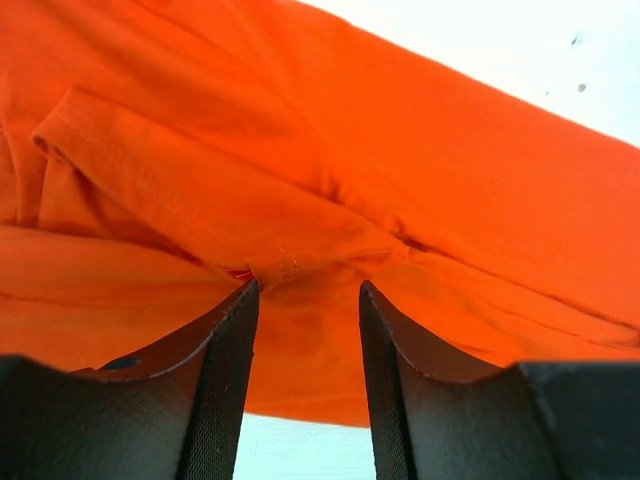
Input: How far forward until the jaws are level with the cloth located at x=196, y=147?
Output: 75 mm
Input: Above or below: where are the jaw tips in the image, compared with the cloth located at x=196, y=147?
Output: Below
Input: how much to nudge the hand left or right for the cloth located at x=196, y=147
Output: Left 52 mm
